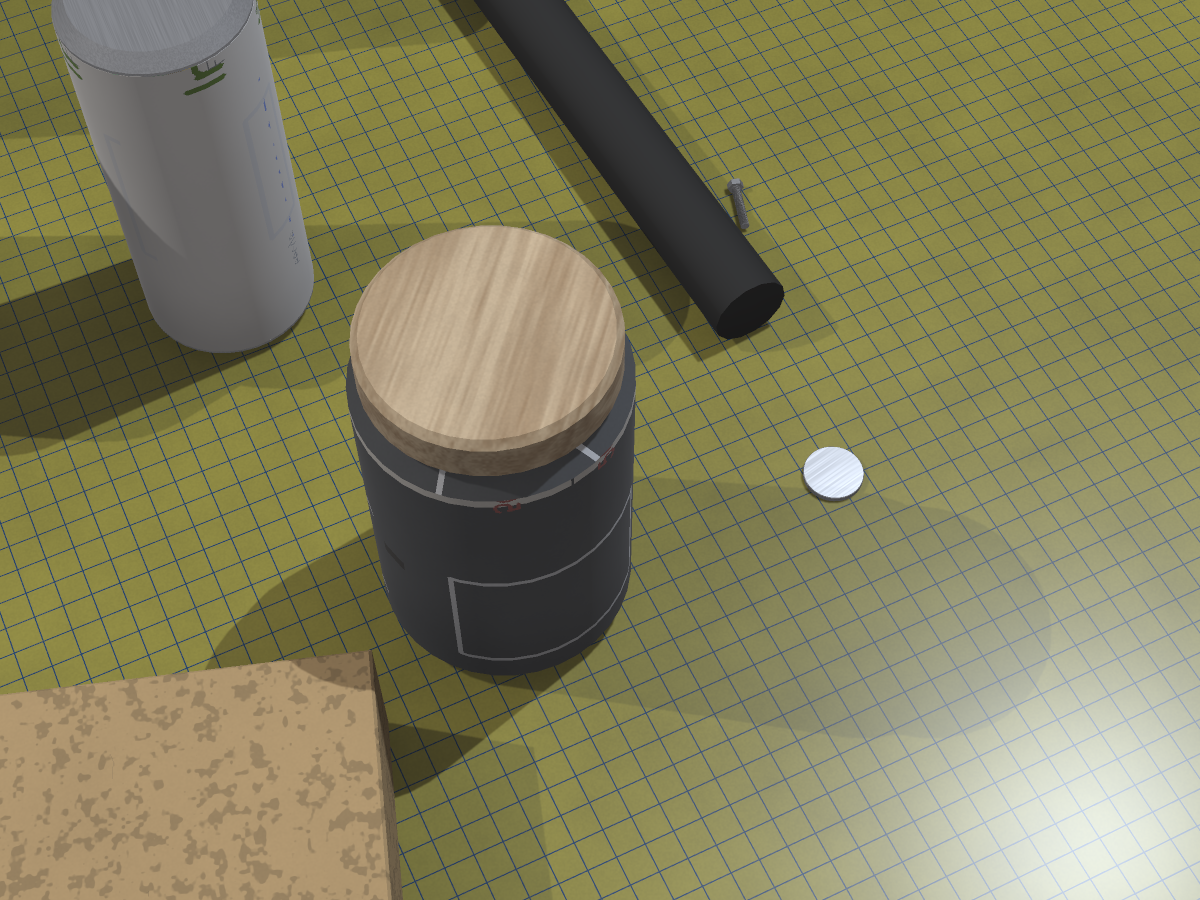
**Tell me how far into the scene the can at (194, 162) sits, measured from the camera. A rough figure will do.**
526 mm

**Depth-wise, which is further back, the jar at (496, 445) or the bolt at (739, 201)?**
The bolt

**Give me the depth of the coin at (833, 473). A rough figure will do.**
582 mm

